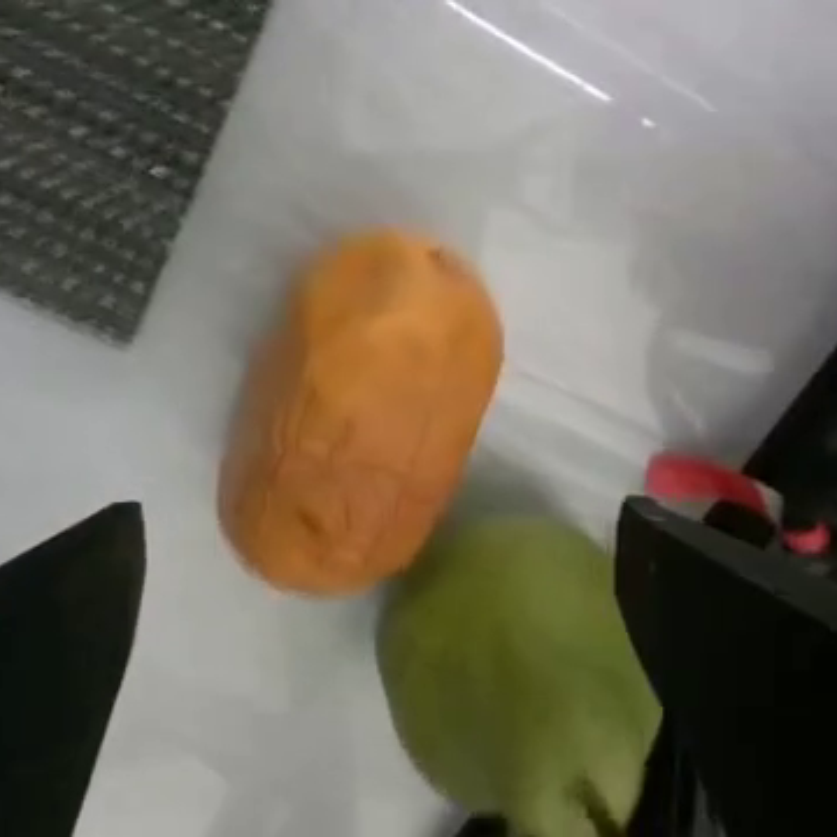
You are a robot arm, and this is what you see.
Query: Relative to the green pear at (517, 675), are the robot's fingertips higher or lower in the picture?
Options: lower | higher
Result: higher
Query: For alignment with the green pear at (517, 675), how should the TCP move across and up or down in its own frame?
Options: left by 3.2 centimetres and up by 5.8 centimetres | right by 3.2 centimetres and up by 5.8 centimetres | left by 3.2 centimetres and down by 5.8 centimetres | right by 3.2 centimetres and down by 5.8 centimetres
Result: right by 3.2 centimetres and down by 5.8 centimetres
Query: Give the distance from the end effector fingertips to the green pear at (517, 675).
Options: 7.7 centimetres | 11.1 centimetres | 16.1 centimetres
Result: 7.7 centimetres
